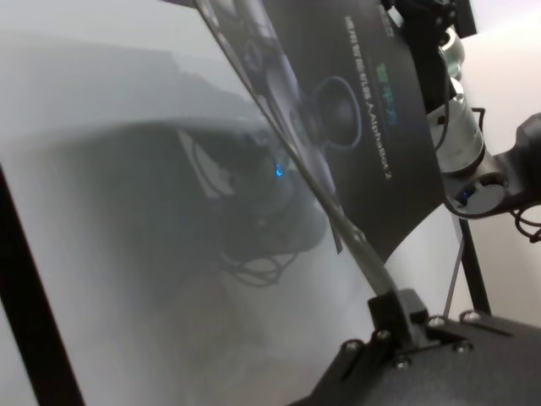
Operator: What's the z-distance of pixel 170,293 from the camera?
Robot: 24.2 cm
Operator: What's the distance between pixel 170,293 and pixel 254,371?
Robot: 8.3 cm
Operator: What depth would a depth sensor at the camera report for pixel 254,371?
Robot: 29.4 cm
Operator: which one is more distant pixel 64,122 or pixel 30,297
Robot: pixel 64,122
